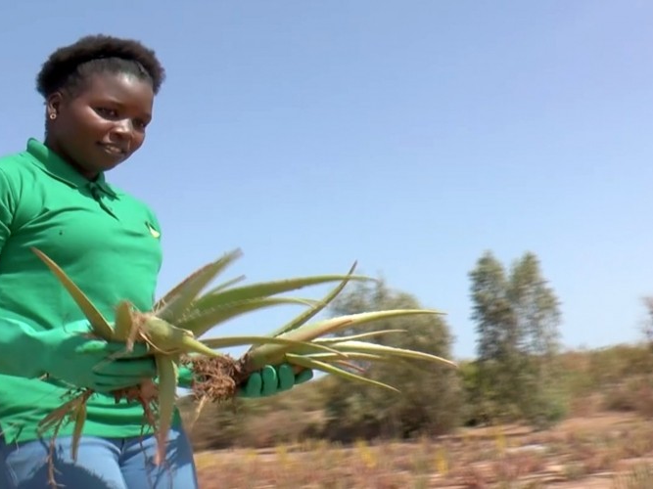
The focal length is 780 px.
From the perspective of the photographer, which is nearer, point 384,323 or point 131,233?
point 131,233

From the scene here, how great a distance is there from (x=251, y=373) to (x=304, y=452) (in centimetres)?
1038

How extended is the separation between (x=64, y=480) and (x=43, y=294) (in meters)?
0.37

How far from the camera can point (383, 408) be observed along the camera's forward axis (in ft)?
46.9

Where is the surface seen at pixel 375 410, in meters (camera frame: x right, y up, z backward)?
(0.90, -3.06, -14.39)

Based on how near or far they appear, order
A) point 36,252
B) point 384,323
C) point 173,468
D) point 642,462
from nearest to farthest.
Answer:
point 36,252 < point 173,468 < point 642,462 < point 384,323

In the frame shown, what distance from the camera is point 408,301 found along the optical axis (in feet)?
47.0

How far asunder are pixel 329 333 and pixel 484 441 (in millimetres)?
10713

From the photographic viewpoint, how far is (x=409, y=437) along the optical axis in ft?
45.8

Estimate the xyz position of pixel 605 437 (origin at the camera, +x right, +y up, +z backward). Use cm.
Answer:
(335, -232, -943)

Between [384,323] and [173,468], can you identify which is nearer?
[173,468]

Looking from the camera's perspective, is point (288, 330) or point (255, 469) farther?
point (255, 469)

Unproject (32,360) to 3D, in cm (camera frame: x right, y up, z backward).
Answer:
(-50, -20, -131)

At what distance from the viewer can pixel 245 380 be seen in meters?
1.60

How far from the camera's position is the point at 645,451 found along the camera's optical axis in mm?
8500

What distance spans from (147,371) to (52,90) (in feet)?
2.95

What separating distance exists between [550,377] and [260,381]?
13422mm

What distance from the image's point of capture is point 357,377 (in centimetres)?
149

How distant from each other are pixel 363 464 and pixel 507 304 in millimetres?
6400

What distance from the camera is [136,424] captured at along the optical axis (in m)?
1.69

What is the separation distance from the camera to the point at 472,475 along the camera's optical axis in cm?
724

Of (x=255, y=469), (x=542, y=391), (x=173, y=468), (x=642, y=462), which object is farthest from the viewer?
(x=542, y=391)

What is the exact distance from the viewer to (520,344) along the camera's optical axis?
14387 millimetres
